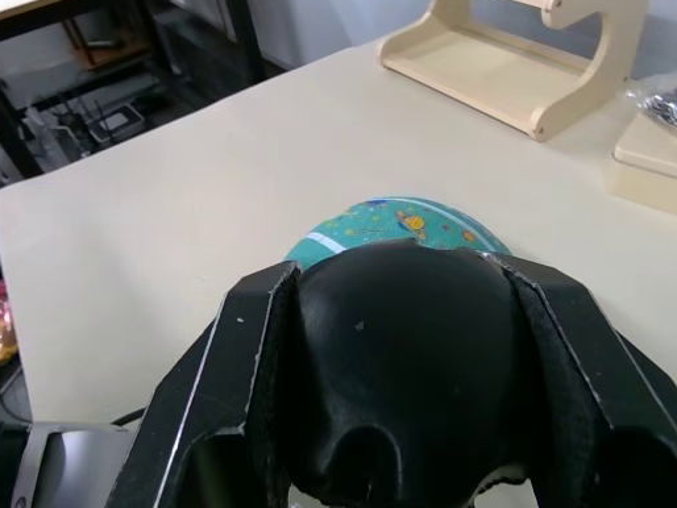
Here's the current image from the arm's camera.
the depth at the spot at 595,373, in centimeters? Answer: 6.1 cm.
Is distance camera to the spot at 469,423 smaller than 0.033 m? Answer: No.
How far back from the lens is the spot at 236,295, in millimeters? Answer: 76 mm.
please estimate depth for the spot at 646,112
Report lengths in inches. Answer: 21.4 in.
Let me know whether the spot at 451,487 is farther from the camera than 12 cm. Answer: No.
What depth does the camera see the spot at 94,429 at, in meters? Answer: 0.280 m.
